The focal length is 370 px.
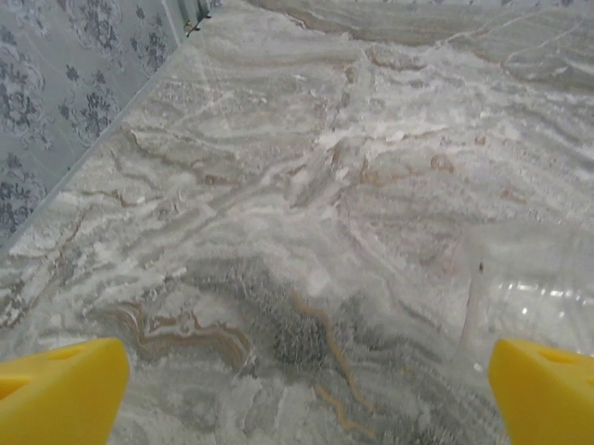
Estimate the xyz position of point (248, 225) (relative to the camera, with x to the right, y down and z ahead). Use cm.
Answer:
(-3.0, 0.2, 20.6)

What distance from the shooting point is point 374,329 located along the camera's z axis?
6.45 inches

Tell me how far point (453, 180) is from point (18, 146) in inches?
12.34

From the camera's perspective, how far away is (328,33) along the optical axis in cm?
33.3

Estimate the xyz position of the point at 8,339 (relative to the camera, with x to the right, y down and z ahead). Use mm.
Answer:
(-144, 57, 177)

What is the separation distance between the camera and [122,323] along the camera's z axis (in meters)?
0.18

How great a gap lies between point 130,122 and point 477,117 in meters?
0.25

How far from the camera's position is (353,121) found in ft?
0.83

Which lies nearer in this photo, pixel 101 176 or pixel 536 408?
pixel 536 408

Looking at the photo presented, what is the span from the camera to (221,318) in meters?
0.17

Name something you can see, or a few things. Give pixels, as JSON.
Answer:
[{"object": "clear bottle", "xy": [543, 292]}]

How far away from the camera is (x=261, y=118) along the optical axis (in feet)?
0.87

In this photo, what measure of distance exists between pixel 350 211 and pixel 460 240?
6.0cm

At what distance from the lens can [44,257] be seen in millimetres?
206

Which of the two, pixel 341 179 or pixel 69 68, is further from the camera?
pixel 69 68

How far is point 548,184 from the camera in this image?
0.20m

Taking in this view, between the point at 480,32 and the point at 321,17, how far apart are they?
14.6 cm

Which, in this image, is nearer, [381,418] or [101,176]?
[381,418]
